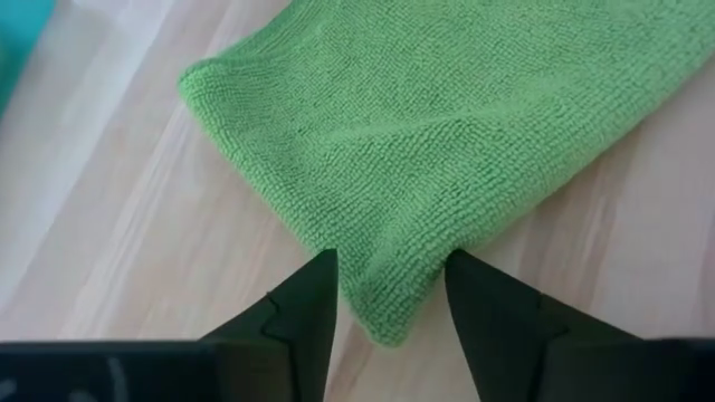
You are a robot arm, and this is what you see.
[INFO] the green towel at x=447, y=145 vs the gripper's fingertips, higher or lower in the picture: higher
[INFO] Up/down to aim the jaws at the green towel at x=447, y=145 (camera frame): up
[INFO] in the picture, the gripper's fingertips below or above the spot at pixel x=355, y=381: above
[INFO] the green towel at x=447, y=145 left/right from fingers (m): right by 0.019
